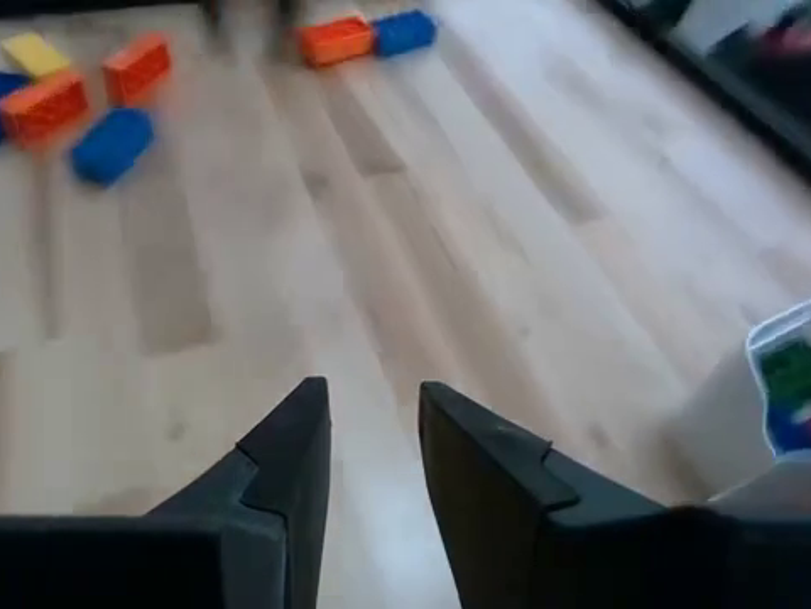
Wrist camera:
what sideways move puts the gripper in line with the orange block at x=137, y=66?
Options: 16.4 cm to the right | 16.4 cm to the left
16.4 cm to the left
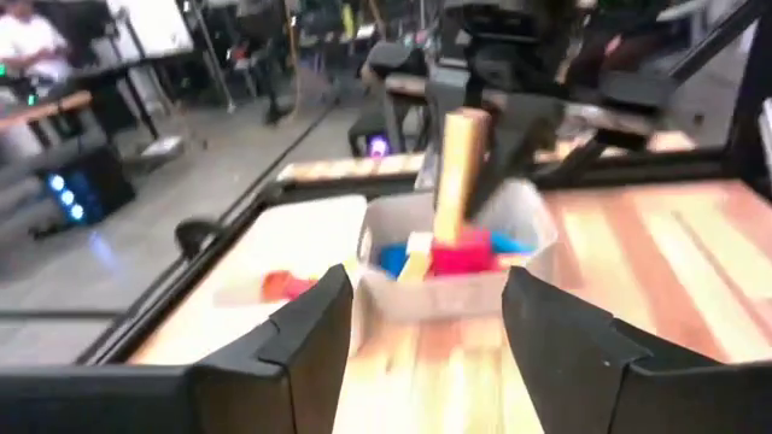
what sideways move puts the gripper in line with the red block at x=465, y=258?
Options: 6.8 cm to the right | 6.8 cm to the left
6.8 cm to the right
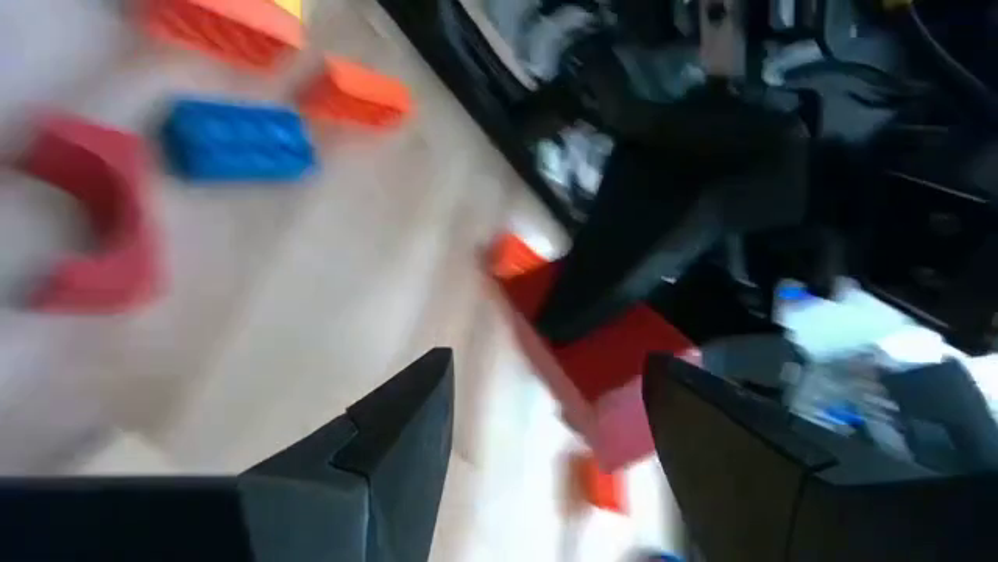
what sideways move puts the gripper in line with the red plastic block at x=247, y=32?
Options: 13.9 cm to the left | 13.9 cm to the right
13.9 cm to the left
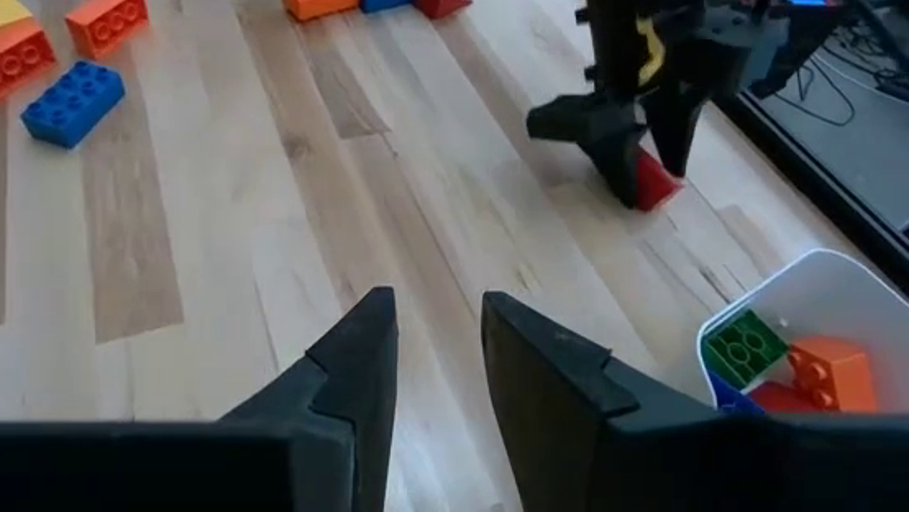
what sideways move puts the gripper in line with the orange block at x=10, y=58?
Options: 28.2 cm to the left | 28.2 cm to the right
28.2 cm to the left
